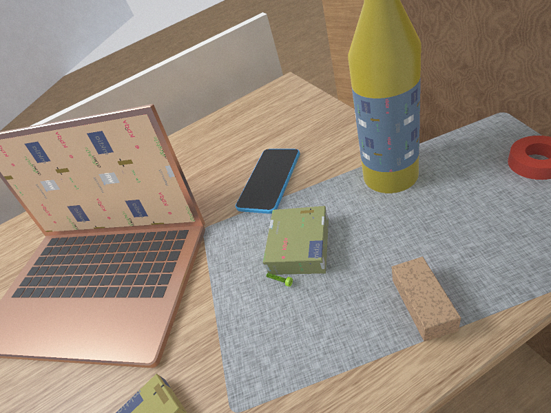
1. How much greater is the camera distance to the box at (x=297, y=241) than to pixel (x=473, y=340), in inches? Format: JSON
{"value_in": 3.9}
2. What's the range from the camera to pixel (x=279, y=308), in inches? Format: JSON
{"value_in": 16.6}
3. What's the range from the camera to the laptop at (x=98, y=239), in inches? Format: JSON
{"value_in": 22.6}
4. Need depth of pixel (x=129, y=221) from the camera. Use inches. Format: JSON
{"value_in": 22.0}
